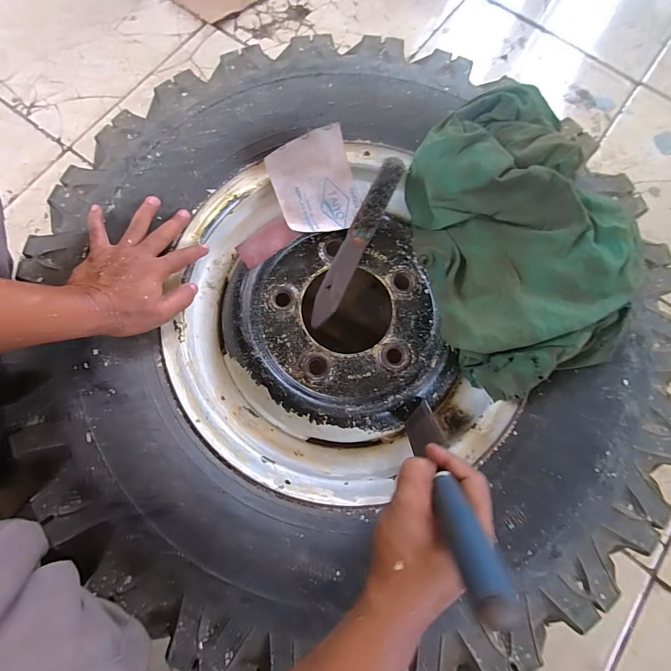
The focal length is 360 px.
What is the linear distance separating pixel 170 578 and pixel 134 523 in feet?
0.198

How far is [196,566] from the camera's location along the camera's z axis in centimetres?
33.1

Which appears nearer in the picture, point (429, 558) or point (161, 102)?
point (429, 558)

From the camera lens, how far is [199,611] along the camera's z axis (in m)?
0.334

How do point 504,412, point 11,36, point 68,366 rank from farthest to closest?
point 11,36
point 504,412
point 68,366

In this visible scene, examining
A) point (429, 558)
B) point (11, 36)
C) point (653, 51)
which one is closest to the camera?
point (429, 558)

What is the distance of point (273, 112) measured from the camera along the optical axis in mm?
447

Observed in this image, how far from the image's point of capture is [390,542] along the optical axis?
25.8 centimetres

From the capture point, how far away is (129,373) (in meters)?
0.372

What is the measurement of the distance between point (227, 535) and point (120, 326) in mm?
234

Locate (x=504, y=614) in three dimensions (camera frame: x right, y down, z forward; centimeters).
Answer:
(7.9, 13.3, 18.1)

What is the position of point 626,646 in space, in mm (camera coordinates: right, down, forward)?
(407, 438, 547)

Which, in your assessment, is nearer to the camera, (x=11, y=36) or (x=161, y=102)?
(x=161, y=102)

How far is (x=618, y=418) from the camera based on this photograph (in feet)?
1.286

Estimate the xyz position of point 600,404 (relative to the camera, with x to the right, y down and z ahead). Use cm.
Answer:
(27.4, 7.1, 39.5)

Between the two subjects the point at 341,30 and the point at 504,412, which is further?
the point at 341,30

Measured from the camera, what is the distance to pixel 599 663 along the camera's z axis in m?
0.523

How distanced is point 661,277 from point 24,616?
624 millimetres

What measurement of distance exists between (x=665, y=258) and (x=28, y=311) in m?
0.670

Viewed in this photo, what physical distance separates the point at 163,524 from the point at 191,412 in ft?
0.361

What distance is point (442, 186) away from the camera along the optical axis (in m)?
0.415

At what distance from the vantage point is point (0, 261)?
0.291 metres

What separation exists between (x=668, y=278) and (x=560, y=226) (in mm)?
175
